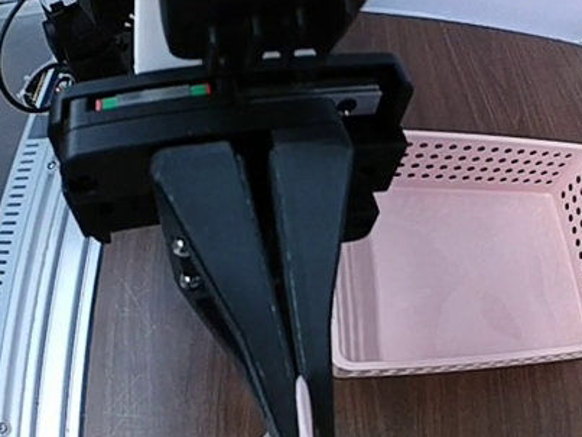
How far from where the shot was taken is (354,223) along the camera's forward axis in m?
0.167

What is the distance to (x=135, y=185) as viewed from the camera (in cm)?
12.1

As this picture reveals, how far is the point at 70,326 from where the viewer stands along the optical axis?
409 millimetres

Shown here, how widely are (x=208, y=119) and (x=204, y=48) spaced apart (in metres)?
0.026

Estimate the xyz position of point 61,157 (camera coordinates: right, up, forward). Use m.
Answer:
(-0.055, 0.015, 0.108)

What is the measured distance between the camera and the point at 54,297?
421 mm

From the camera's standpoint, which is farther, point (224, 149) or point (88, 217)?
point (88, 217)

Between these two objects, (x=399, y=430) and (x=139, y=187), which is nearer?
(x=139, y=187)

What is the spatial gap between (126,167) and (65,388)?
13.72 inches

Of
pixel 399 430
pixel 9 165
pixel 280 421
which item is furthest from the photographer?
pixel 9 165

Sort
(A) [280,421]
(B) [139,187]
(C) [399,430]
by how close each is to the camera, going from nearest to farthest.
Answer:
(A) [280,421]
(B) [139,187]
(C) [399,430]

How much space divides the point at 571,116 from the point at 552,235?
206mm

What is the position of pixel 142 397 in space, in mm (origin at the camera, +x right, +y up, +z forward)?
(-127, -149, 383)

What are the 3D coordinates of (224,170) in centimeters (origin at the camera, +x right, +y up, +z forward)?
(-1.5, 1.1, 10.9)

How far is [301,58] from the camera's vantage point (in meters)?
0.130

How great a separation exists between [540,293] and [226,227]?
0.435 m

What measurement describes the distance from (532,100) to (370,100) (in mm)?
547

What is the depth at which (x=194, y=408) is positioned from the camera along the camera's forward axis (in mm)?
382

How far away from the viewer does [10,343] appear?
395mm

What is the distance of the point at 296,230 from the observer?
4.27 inches

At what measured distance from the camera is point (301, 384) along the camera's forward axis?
0.100 meters

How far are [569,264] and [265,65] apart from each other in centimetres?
45.9

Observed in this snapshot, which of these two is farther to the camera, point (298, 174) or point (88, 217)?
point (88, 217)
